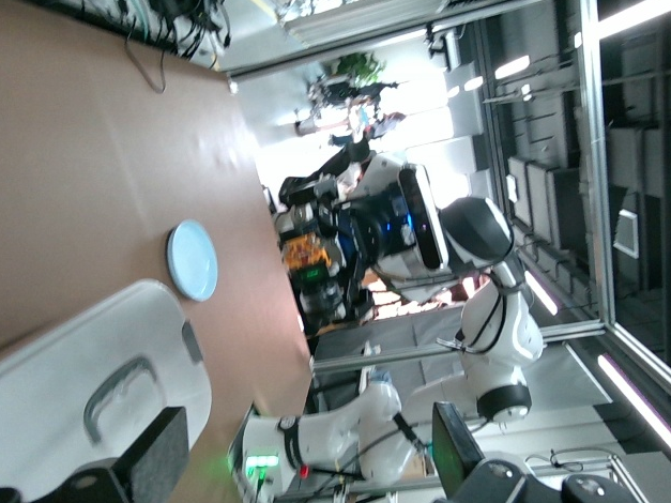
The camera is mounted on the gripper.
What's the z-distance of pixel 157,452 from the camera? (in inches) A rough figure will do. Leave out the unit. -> 5
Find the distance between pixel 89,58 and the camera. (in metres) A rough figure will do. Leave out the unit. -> 0.78
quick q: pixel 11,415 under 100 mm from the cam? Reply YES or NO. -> NO
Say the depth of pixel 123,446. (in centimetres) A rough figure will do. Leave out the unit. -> 43
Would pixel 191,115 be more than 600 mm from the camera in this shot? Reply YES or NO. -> YES
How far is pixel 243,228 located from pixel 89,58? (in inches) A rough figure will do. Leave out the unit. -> 24
